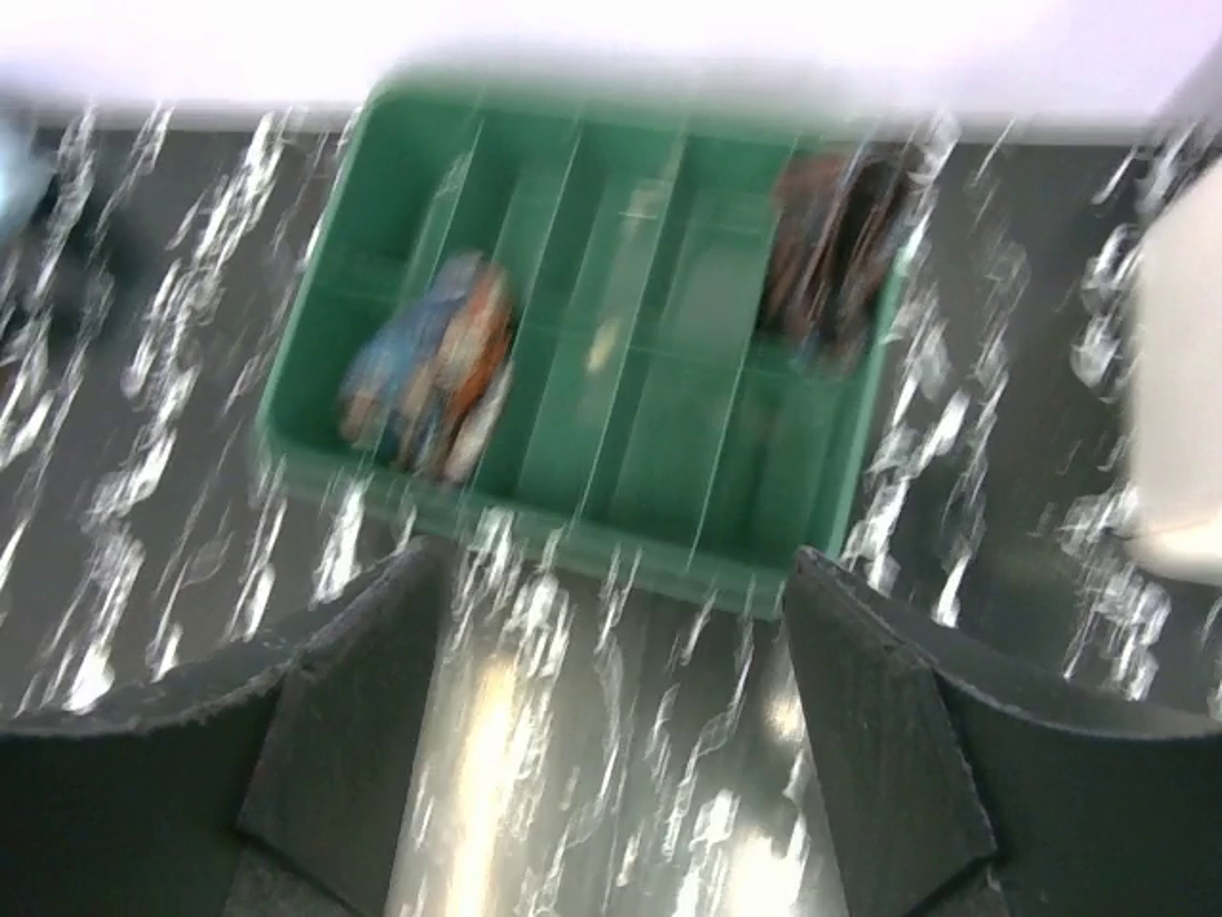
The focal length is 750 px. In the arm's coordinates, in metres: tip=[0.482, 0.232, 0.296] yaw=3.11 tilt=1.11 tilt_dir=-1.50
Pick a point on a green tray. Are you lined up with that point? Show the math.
Green tray: at (573, 526)
Spot straight below the gripper: (718, 611)
Gap right in the picture ≈ -0.068 m
Gap up in the picture ≈ 0.042 m
Picture right, in the arm's axes = (cos(yaw), sin(yaw)) = (cos(3.11), sin(3.11)) = (-1.000, 0.032)
Picture up, in the arm's axes = (-sin(yaw), cos(yaw)) = (-0.032, -1.000)
Move = gap right * picture right + gap up * picture up = -0.068 * (-1.000, 0.032) + 0.042 * (-0.032, -1.000) = (0.067, -0.044) m
Goal = tip + move = (0.482, 0.232) + (0.067, -0.044) = (0.549, 0.188) m
Length of the move = sqrt(0.067^2 + (-0.044)^2) = 0.080 m
Lined up (within 0.02 m)? 0.080 >= 0.02, so no
